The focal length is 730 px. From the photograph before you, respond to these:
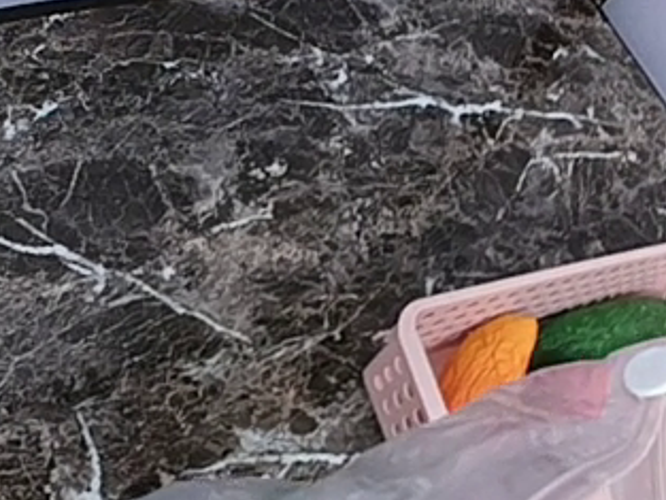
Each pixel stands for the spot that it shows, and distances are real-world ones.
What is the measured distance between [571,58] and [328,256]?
0.369 meters

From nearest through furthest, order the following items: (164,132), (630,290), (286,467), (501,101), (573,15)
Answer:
(286,467) → (164,132) → (630,290) → (501,101) → (573,15)

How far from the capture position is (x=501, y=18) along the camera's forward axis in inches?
26.19

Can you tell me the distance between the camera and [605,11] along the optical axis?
0.820 m

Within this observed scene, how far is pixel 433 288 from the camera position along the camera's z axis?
48.2 centimetres

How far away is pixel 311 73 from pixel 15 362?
30.3cm

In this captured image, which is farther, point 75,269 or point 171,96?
point 171,96

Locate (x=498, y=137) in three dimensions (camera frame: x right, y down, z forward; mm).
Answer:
(134, -92, 578)

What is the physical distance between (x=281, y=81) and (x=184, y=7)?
3.89 inches

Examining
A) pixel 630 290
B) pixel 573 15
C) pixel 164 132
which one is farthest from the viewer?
pixel 573 15

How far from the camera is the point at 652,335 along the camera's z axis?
48.7cm

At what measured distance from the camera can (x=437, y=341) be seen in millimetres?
427

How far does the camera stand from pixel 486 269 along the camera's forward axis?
0.505m

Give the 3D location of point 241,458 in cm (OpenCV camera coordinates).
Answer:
(-5.0, 11.3, 38.4)

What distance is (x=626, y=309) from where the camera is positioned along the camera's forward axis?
0.481 m

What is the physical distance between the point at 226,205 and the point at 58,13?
199mm

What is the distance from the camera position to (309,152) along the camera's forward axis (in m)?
0.502

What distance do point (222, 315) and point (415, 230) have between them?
0.504ft

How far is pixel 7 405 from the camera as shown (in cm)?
35.3

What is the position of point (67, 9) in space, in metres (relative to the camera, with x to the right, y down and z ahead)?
(-0.193, -0.179, 0.495)

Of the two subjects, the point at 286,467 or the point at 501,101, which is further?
the point at 501,101

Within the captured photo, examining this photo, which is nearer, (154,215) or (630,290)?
(154,215)

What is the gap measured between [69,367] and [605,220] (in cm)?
42.8
